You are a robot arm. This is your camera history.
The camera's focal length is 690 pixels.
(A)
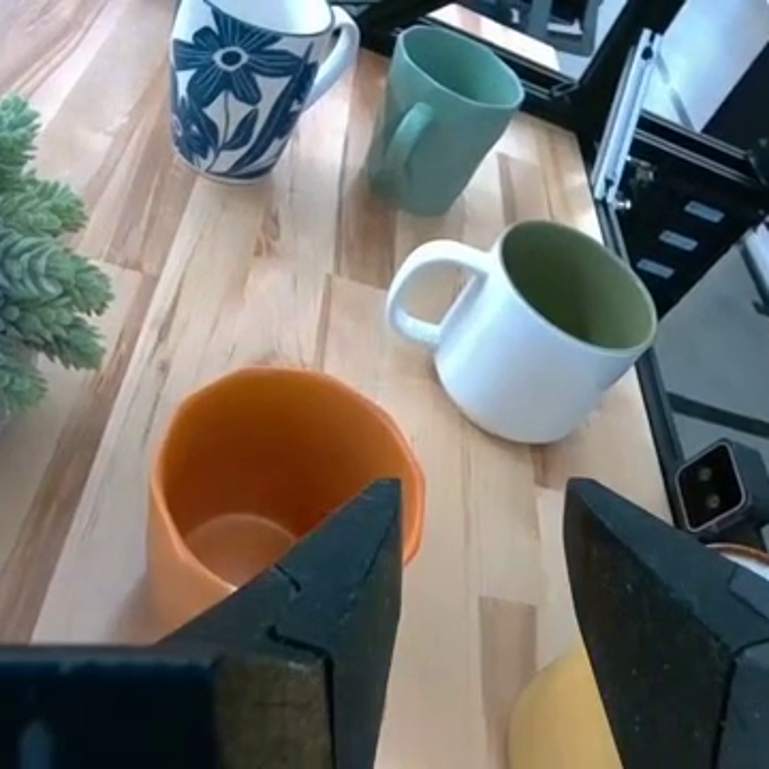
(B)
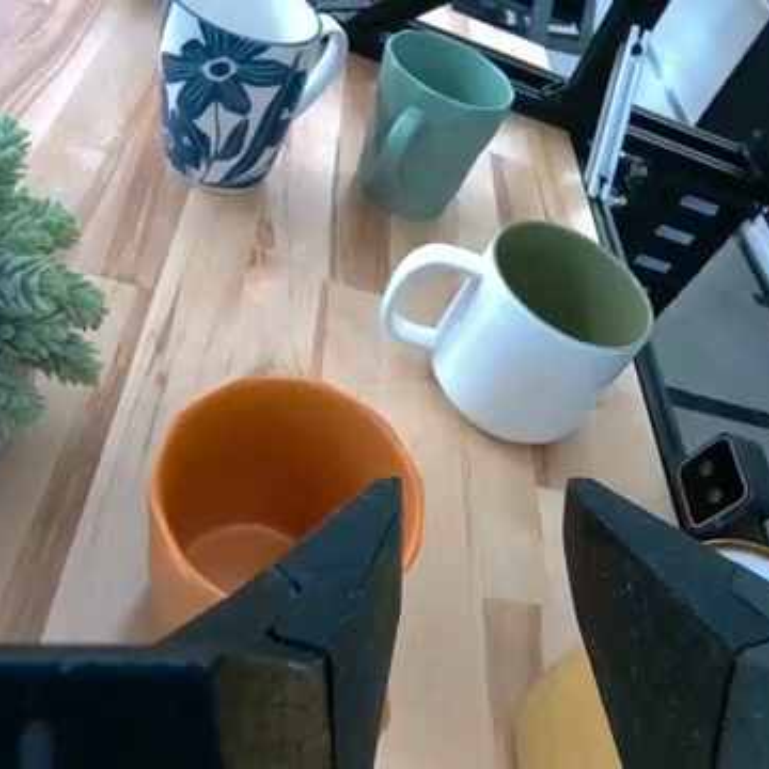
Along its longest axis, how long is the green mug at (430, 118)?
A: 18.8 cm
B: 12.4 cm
B
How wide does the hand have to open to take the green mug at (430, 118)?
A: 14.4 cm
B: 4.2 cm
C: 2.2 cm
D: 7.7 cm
D
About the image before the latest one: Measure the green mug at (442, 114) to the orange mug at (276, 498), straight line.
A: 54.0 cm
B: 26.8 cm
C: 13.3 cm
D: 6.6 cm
B
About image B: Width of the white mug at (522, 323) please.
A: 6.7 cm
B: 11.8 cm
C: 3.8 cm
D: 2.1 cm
B
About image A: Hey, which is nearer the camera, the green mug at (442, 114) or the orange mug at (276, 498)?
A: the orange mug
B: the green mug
A
